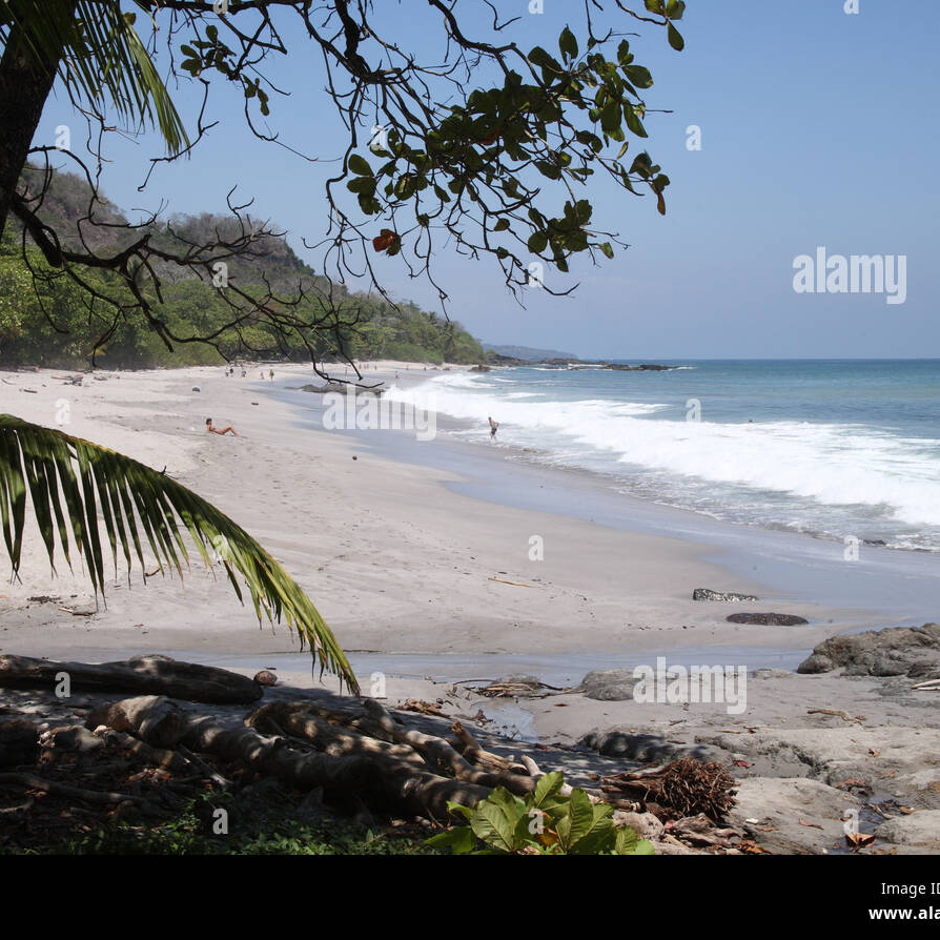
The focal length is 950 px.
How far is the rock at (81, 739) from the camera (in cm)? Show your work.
Endpoints: (52, 737), (104, 743)
Real size ≈ 25.4 cm
Size in pixels = sqrt((104 - 52)^2 + (743 - 737)^2) = 52 px
Depth = focal length * real size / size in pixels = 950 * 25.4 / 52 = 464.0 cm
